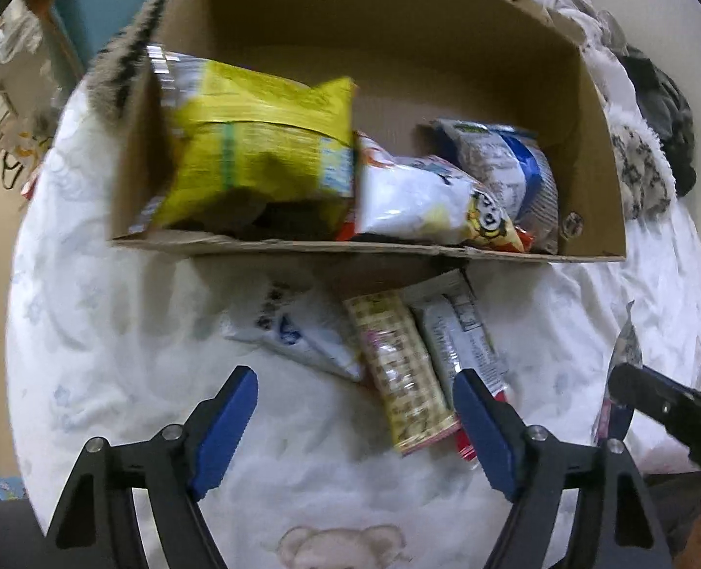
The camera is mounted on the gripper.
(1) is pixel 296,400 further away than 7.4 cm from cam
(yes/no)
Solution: yes
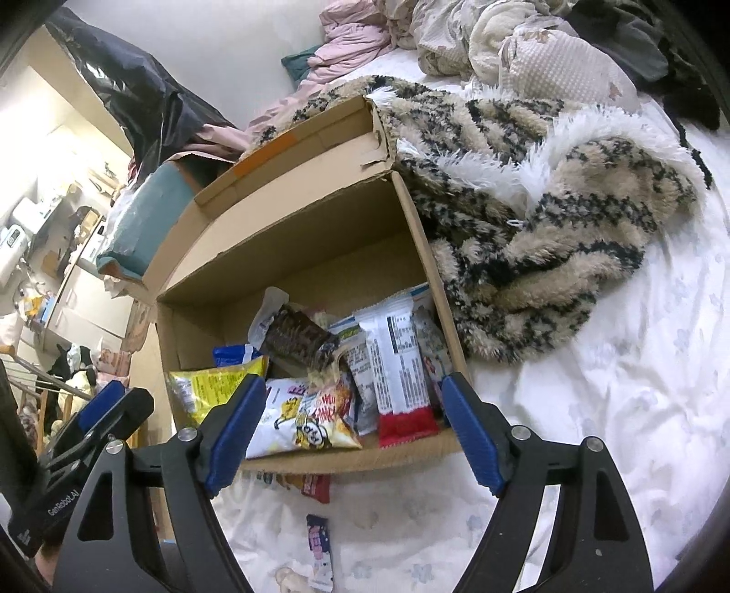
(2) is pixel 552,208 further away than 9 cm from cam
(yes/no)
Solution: yes
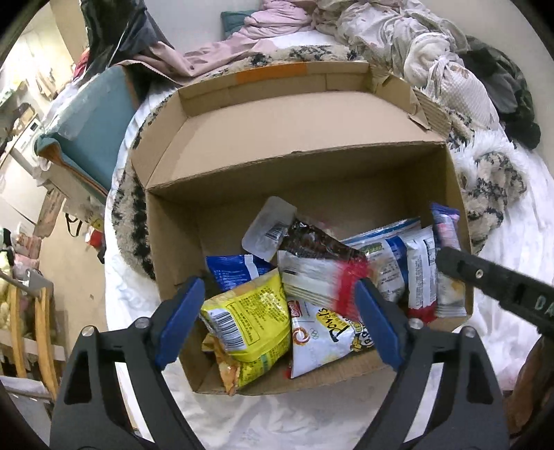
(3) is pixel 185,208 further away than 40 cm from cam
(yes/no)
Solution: no
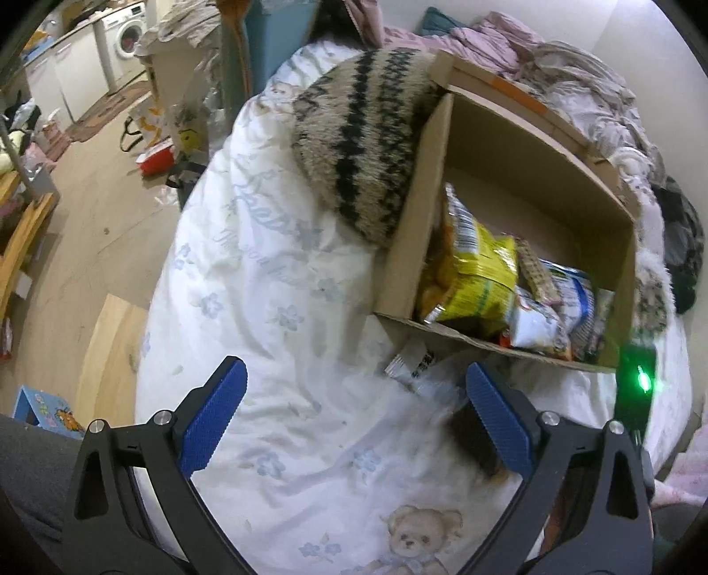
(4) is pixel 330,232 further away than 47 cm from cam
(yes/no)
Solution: no
